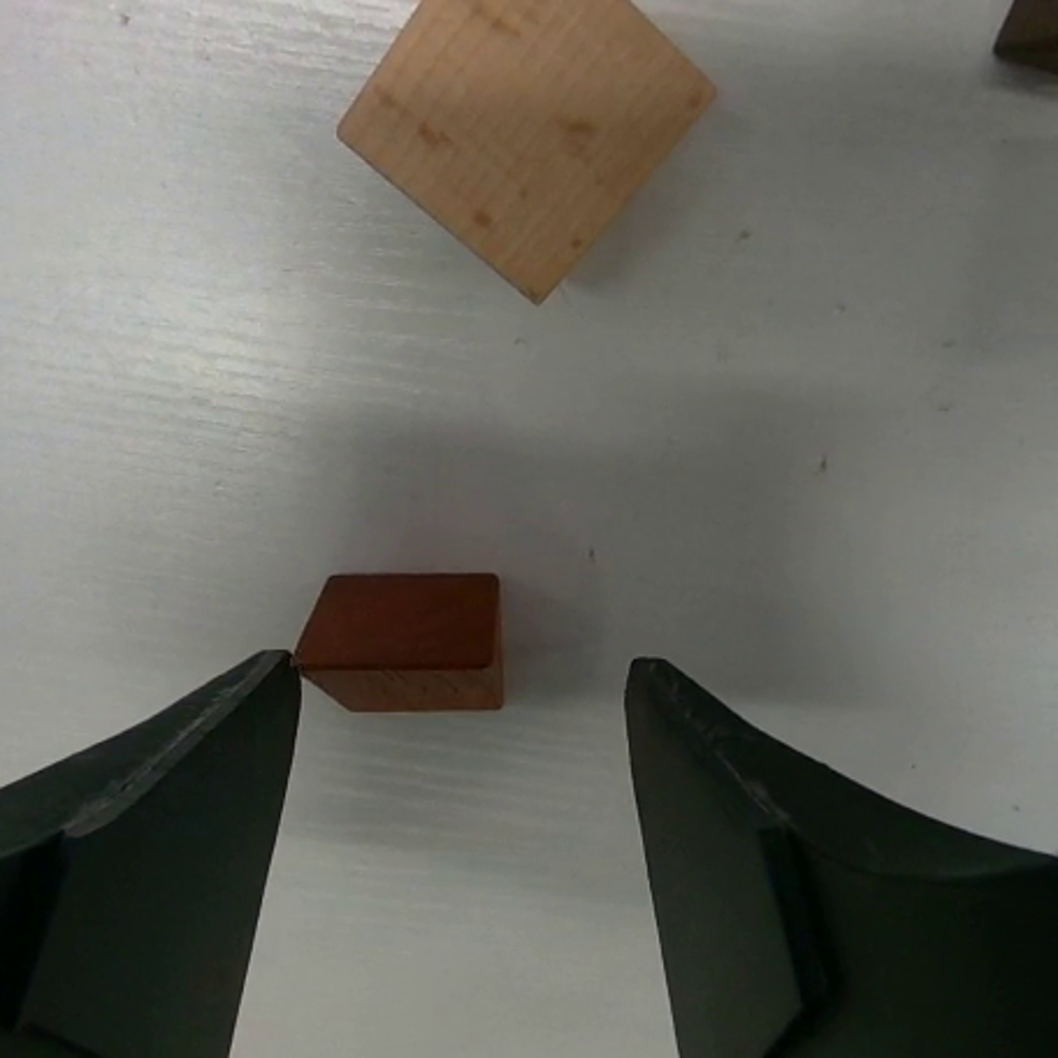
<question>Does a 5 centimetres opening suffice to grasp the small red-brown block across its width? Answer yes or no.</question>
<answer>Yes</answer>
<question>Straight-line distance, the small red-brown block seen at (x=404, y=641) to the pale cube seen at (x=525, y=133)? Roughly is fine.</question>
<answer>7 centimetres</answer>
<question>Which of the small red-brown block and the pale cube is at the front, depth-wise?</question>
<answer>The pale cube</answer>
